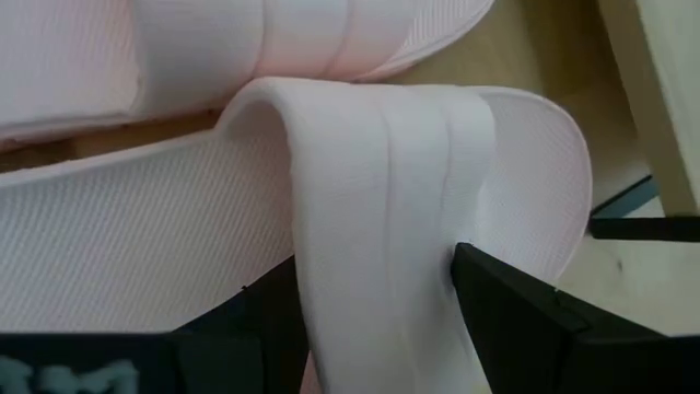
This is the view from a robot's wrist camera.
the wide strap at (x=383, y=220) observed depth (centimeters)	9
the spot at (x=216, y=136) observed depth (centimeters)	10
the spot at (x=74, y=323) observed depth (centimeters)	9
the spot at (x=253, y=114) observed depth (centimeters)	9
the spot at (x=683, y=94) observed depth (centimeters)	13
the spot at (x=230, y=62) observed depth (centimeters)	9
